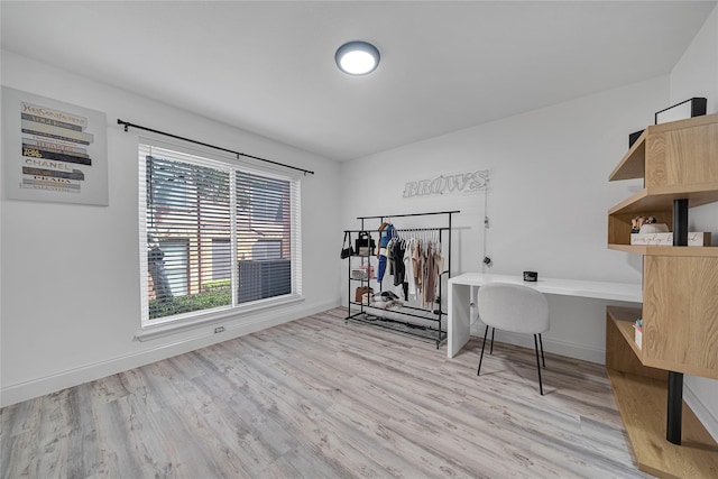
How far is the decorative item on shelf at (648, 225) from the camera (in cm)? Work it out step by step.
Opposite edges: (630, 228), (668, 228)
Actual size ≈ 26.2 cm
Size in pixels = 668 - 630 = 38 px
Focal length ≈ 250 px
Depth = focal length · actual size / size in pixels = 250 · 26.2 / 38 = 172.4 cm
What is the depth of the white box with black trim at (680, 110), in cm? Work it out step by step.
Opposite edges: (654, 115), (707, 104)
Actual size ≈ 29.7 cm
Size in pixels = √((707 - 654)² + (115 - 104)²) = 54 px
Depth = focal length · actual size / size in pixels = 250 · 29.7 / 54 = 137.5 cm
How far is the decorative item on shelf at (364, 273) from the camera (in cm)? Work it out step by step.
Opposite edges: (350, 274), (375, 272)
Actual size ≈ 37.5 cm
Size in pixels = √((375 - 350)² + (274 - 272)²) = 25 px
Depth = focal length · actual size / size in pixels = 250 · 37.5 / 25 = 375.0 cm
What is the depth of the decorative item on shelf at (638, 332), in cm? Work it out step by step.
Opposite edges: (638, 318), (638, 348)
Actual size ≈ 16.4 cm
Size in pixels = 348 - 318 = 30 px
Depth = focal length · actual size / size in pixels = 250 · 16.4 / 30 = 136.7 cm
